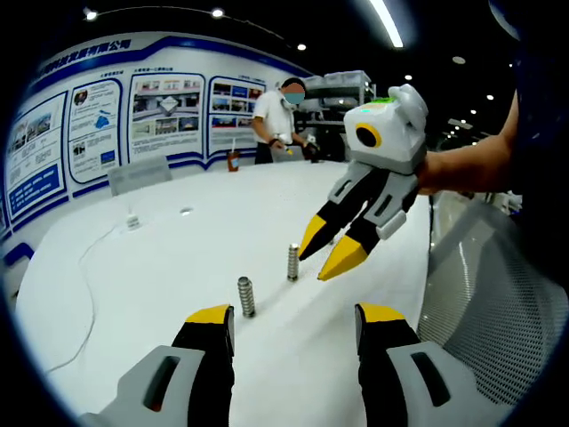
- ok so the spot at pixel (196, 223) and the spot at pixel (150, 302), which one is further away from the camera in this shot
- The spot at pixel (196, 223)
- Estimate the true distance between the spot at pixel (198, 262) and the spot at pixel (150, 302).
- 11.4 centimetres
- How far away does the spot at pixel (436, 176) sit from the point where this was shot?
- 16.2 centimetres
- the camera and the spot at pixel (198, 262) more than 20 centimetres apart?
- Yes
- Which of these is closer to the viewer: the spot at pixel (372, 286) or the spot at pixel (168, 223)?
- The spot at pixel (372, 286)
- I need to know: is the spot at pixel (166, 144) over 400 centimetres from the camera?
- No
